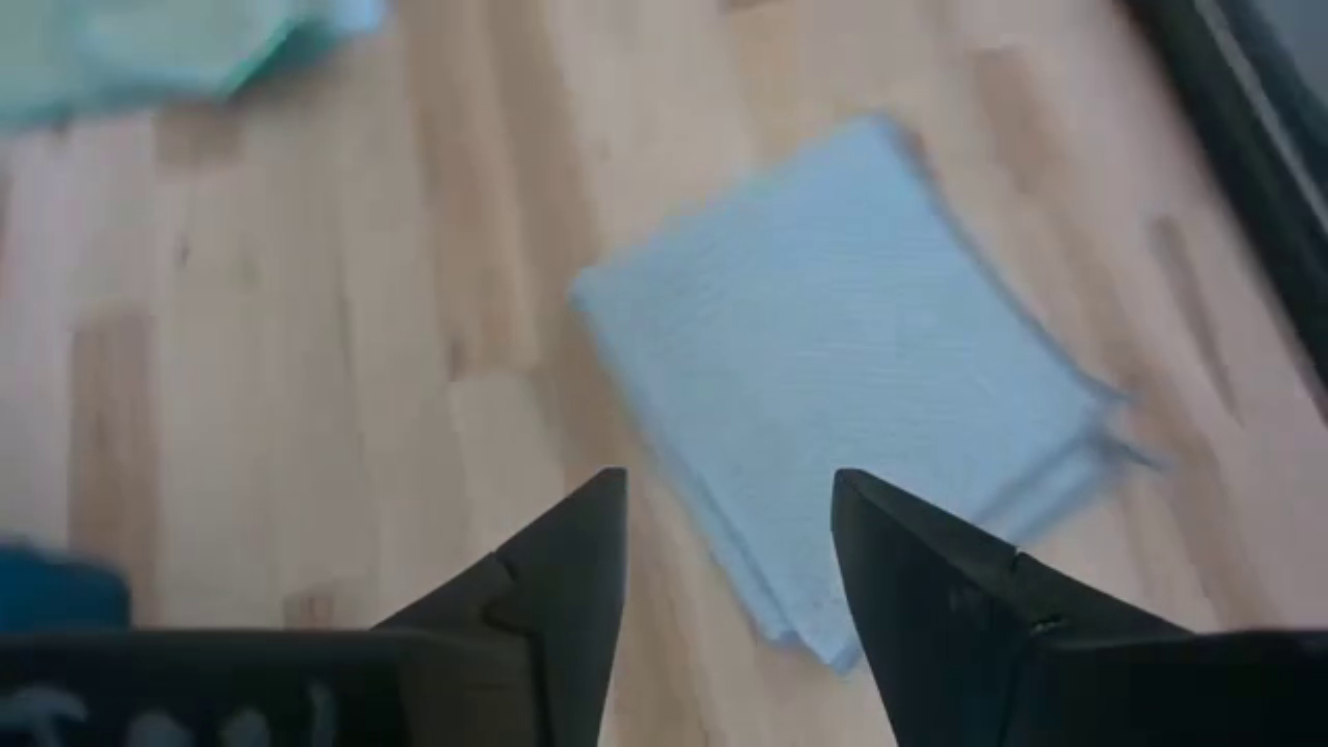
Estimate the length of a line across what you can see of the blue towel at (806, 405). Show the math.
Actual size ≈ 18.9 cm
Edge pixels: (680, 495), (992, 275)
Apparent size = √((992 − 680)² + (495 − 275)²) = 382 px
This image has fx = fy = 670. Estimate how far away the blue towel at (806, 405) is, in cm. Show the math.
Depth = focal length × actual size / apparent size = 670 × 18.9 / 382 = 33.1 cm
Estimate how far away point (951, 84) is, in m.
0.362
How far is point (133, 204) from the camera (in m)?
0.342
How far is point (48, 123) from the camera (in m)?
0.354
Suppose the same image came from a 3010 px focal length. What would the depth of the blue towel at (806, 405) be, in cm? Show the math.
Depth = focal length × actual size / apparent size = 3010 × 18.9 / 382 = 148.9 cm
